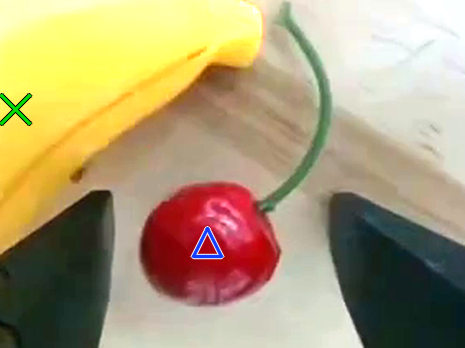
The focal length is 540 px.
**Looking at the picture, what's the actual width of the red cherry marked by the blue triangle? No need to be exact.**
Approximately 24 mm.

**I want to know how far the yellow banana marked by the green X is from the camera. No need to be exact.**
Maybe 80 mm.

